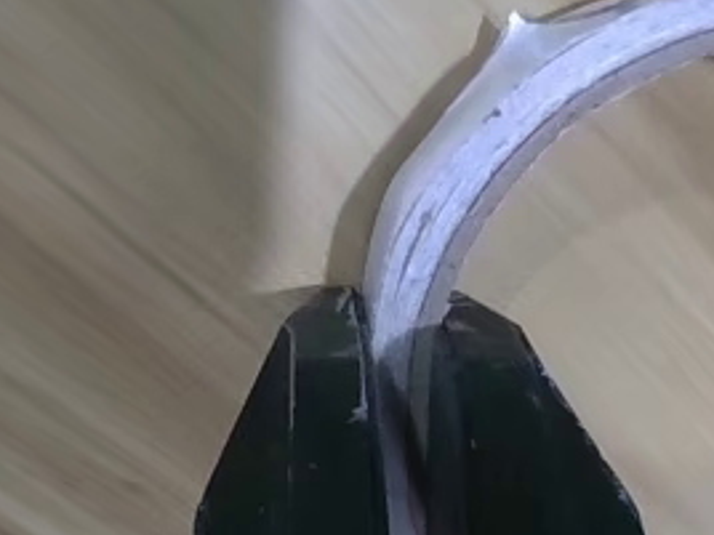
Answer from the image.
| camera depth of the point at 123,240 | 4.6 in |
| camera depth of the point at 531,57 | 4.4 in |
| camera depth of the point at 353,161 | 4.8 in |
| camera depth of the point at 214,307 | 4.7 in |
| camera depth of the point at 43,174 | 4.4 in |
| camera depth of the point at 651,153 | 5.2 in |
